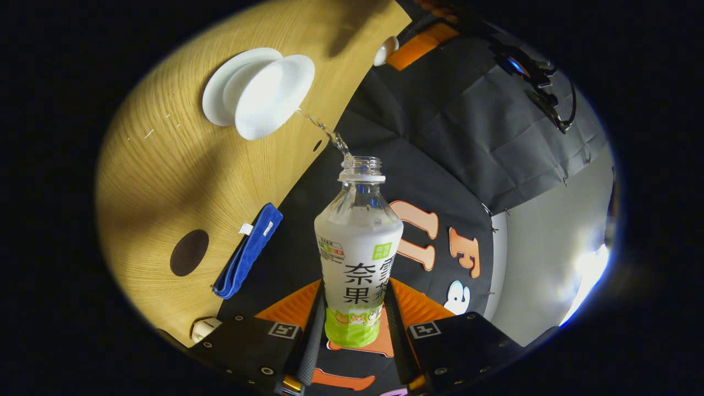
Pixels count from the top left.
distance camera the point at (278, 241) 510 millimetres
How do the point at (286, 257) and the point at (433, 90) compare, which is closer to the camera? the point at (286, 257)
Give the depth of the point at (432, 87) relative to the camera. 663 millimetres
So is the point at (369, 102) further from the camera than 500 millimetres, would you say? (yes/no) yes
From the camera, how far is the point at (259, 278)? 428 millimetres
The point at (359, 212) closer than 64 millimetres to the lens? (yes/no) no
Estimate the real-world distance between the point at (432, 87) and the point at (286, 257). 1082 millimetres
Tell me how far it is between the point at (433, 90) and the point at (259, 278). 1186 millimetres
